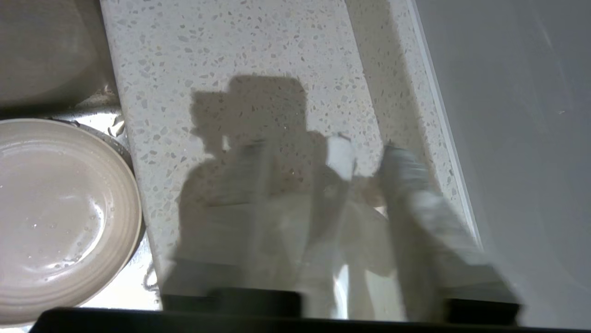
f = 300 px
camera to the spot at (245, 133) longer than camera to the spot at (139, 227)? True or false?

False.

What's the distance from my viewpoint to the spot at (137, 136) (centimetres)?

16.7

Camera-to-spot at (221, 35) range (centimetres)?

19.4

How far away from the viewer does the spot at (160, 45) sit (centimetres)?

18.1

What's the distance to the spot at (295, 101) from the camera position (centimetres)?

20.4

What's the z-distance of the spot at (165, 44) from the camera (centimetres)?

18.2

